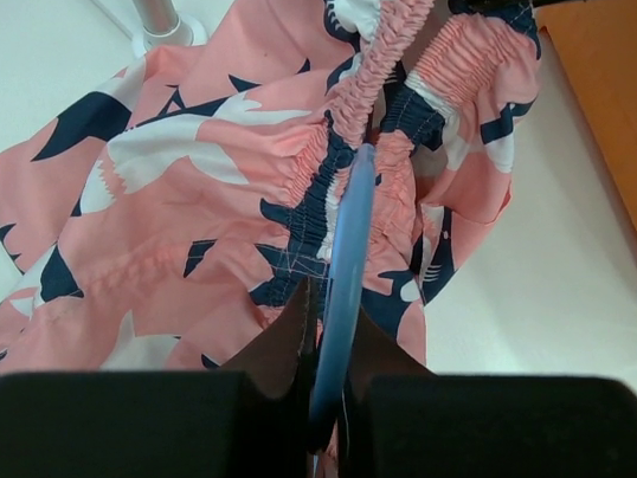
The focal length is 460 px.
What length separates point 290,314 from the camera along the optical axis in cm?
11.1

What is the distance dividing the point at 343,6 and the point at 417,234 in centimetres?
10.5

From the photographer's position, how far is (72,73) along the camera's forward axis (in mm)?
362

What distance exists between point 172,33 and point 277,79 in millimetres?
152

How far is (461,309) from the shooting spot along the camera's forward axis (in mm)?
307

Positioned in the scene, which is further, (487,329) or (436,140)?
(487,329)

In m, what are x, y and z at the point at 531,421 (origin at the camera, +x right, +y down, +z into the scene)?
(0.015, 0.013, 0.032)

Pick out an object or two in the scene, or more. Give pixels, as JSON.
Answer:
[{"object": "thin light-blue wire hanger", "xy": [351, 212]}]

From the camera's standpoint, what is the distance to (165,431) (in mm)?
32

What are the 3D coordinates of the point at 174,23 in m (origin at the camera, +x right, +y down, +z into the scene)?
(-0.099, -0.150, 0.320)

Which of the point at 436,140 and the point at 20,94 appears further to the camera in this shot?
the point at 20,94

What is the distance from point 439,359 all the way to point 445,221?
12.4cm

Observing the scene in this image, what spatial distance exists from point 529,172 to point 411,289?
18.7cm

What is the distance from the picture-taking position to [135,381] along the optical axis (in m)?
0.04

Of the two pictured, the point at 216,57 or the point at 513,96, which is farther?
the point at 216,57

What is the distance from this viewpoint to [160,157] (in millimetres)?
207

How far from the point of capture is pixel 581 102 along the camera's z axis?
0.34 metres

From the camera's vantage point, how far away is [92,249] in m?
0.21
